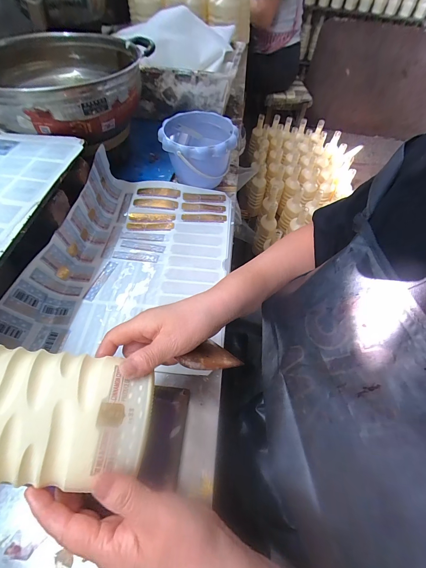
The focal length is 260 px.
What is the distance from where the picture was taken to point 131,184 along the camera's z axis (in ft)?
1.855

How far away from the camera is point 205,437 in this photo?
1.064 ft

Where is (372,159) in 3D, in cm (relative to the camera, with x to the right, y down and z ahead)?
(122.3, -95.5, 200.3)

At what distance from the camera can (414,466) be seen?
0.503 ft

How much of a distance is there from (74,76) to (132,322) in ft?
1.963

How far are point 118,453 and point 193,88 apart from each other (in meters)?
0.750

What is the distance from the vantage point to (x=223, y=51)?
77.1 centimetres

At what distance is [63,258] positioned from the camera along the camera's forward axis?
0.428 m

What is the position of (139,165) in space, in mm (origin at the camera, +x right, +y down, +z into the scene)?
(-176, -281, 621)

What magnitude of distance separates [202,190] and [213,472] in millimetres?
500

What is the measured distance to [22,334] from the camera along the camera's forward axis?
0.369m

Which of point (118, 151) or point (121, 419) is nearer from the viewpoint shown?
point (121, 419)

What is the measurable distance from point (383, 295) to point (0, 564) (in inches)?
17.06

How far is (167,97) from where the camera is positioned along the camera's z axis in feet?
2.222

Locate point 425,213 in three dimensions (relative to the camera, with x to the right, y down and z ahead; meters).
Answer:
(0.156, -0.052, 0.191)

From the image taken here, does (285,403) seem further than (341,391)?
Yes

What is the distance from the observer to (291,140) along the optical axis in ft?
4.855

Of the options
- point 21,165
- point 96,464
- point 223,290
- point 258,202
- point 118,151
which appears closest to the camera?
point 96,464

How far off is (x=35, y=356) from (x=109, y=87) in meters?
0.440

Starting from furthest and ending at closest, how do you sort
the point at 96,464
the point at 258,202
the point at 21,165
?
the point at 258,202, the point at 21,165, the point at 96,464

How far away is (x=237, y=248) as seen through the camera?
3.721 feet

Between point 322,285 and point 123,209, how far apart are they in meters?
0.442

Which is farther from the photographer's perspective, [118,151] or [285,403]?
[118,151]
